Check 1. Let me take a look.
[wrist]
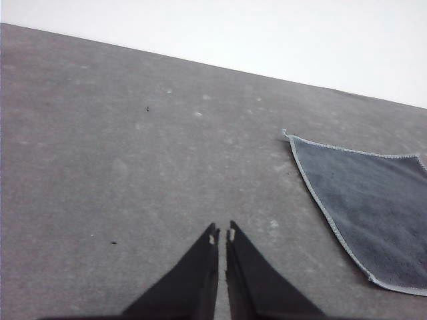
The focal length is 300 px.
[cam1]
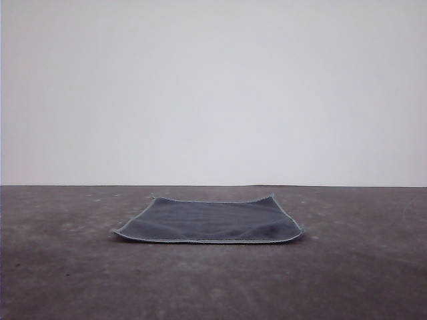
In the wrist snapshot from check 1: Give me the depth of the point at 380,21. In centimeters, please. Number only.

69.1

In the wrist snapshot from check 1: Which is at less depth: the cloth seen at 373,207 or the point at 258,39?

cloth seen at 373,207

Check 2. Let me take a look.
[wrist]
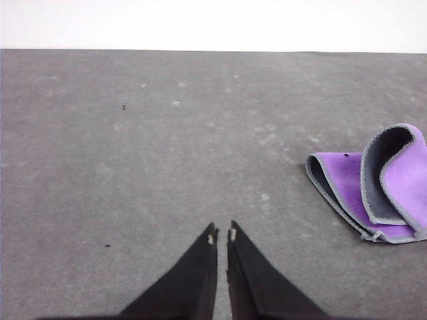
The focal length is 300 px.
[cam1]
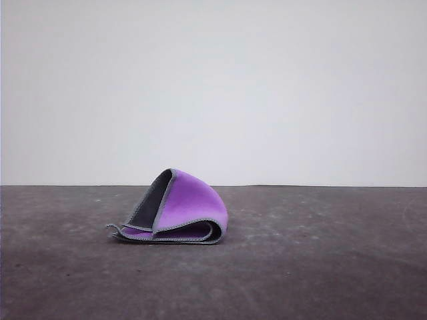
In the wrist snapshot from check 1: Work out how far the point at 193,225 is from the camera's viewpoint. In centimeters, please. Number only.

28.0

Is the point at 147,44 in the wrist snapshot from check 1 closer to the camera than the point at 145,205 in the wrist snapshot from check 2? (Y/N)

N

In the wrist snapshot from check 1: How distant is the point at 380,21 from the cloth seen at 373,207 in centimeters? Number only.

52.3

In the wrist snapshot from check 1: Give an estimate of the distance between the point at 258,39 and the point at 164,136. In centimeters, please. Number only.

40.7

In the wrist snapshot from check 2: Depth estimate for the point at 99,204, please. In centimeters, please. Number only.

28.3

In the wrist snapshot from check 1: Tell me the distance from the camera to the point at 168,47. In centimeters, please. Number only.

67.4

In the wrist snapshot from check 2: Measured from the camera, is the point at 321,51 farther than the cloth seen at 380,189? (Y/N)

Y

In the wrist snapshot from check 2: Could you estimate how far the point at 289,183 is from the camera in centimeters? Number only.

33.2

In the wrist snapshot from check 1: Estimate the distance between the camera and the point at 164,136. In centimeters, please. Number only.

39.7

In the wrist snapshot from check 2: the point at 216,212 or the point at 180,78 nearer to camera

point at 216,212

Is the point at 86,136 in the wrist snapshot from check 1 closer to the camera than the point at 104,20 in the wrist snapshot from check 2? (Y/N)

Y

